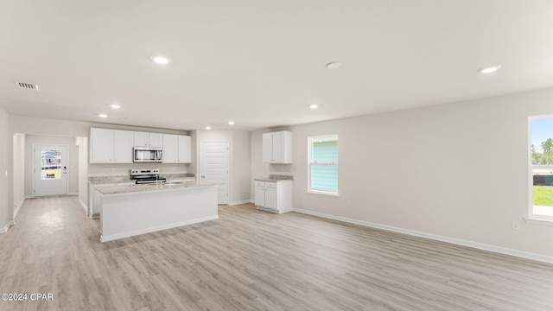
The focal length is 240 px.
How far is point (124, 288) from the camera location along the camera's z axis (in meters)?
2.61

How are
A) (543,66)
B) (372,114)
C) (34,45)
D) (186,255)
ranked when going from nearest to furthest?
(34,45) → (543,66) → (186,255) → (372,114)

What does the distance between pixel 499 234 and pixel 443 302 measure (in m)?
2.17

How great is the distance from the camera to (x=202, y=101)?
3889 mm

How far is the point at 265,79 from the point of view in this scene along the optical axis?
2.86 meters

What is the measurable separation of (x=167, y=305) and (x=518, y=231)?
4.73m

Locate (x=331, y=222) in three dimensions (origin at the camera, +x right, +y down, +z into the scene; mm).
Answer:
(1229, 1500, 5336)

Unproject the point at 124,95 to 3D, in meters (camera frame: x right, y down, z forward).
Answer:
(-2.21, -0.88, 3.47)

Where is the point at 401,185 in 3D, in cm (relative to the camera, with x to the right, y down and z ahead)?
(243, 58, 463)

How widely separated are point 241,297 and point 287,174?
447 centimetres

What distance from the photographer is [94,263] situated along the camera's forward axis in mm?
3199

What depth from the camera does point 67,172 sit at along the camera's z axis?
30.5ft

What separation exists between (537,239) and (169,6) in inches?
202

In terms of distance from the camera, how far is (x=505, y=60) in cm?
233

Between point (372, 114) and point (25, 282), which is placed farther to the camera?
point (372, 114)

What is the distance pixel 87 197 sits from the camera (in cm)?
618

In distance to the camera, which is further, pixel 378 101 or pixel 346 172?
pixel 346 172

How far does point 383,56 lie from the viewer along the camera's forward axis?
221 centimetres

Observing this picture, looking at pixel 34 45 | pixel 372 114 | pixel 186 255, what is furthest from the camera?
pixel 372 114

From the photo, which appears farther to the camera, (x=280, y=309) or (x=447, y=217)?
(x=447, y=217)

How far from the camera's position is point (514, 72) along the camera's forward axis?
266 centimetres

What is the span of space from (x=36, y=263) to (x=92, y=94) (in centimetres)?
240

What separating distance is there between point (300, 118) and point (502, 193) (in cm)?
372
